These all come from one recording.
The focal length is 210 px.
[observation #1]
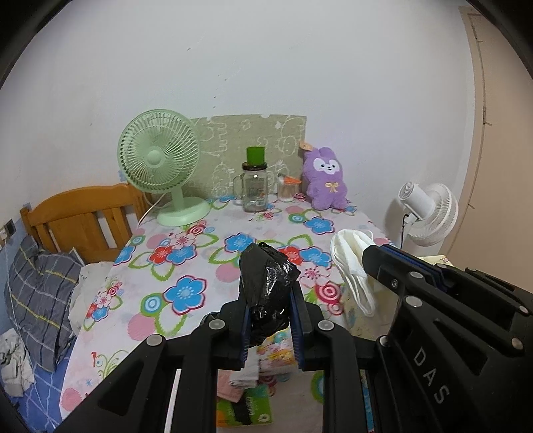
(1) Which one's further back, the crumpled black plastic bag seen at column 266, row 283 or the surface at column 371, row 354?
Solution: The crumpled black plastic bag seen at column 266, row 283.
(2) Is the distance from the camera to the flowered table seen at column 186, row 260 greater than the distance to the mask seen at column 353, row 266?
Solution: Yes.
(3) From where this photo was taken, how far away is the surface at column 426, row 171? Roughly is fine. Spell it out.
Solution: Seven hundred seventy-one millimetres.
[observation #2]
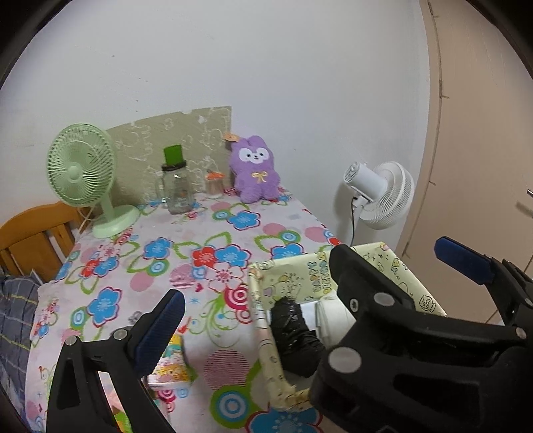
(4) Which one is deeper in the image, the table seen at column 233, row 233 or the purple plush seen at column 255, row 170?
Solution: The purple plush.
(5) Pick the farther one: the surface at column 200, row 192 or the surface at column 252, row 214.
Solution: The surface at column 200, row 192.
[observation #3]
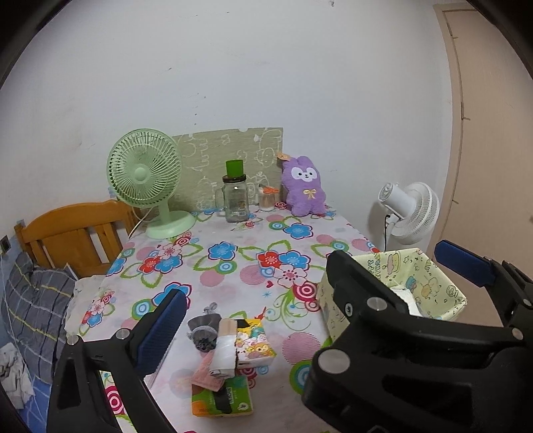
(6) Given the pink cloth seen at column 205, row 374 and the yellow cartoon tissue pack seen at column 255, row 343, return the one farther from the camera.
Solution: The yellow cartoon tissue pack.
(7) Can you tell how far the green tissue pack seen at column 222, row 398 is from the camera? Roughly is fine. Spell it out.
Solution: One hundred eighty millimetres.
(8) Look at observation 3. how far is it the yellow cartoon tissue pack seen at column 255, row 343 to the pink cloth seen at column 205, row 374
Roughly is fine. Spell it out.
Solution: Eighty-two millimetres.
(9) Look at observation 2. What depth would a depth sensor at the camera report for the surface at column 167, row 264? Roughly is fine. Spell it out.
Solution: Three hundred seventy-three millimetres.
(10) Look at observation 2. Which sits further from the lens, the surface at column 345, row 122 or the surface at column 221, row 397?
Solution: The surface at column 345, row 122.
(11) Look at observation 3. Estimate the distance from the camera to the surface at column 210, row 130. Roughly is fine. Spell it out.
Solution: Six hundred twenty millimetres.
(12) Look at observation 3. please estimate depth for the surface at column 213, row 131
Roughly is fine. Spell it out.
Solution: Six hundred twenty-three millimetres.
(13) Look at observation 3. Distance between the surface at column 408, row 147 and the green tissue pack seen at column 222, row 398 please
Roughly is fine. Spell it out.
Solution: One thousand one hundred forty-eight millimetres.
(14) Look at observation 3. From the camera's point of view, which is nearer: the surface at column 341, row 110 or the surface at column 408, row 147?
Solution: The surface at column 341, row 110.
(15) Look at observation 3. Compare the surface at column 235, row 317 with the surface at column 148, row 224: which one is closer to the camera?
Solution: The surface at column 235, row 317.
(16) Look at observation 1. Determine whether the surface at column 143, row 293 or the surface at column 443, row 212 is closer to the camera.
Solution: The surface at column 143, row 293.
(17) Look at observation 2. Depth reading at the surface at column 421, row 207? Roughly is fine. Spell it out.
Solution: Nine hundred seventy-nine millimetres.
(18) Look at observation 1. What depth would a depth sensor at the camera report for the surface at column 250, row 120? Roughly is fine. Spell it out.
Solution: Five hundred ninety-five millimetres.
